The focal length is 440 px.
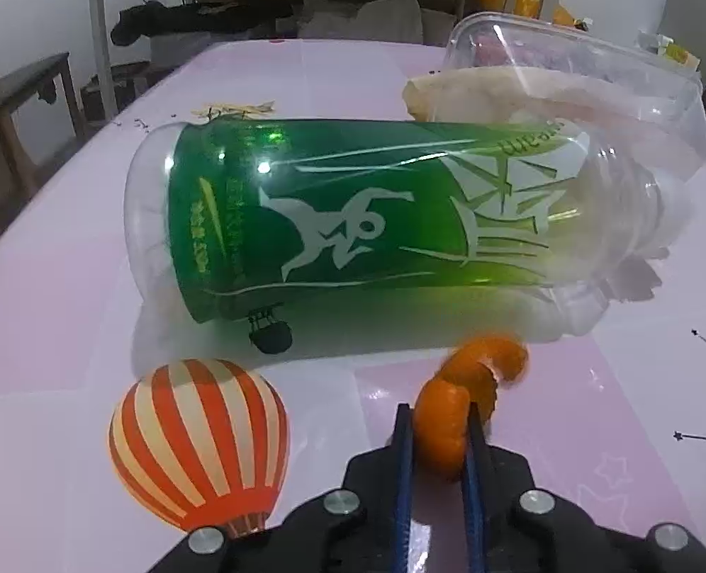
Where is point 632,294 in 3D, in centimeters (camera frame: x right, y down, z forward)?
(13.1, 0.2, 17.5)

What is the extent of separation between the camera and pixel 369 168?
120 millimetres

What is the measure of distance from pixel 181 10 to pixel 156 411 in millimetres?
1257

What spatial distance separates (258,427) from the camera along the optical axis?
13.0cm

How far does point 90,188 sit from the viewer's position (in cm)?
24.3

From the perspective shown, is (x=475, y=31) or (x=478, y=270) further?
(x=475, y=31)

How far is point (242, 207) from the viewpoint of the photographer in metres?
0.116

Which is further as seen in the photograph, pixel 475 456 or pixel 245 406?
pixel 245 406

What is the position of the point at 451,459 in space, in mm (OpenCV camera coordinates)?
(22, 40, 92)

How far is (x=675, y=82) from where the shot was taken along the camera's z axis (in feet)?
0.585

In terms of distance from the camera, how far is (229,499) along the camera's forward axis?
11.2cm

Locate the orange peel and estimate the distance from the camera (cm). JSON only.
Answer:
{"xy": [466, 399], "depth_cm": 9.7}

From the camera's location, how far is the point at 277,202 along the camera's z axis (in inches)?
4.62

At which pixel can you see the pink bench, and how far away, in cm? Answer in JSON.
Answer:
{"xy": [678, 278], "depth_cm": 18.6}

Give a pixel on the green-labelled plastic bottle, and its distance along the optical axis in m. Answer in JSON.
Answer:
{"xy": [373, 214], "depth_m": 0.122}

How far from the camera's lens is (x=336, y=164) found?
119 mm

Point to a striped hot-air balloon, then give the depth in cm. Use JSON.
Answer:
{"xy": [200, 438], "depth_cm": 12.6}

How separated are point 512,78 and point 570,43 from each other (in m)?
0.040

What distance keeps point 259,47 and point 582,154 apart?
50.5 cm

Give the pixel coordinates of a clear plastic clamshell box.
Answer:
(572, 66)

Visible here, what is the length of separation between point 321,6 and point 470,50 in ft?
4.355
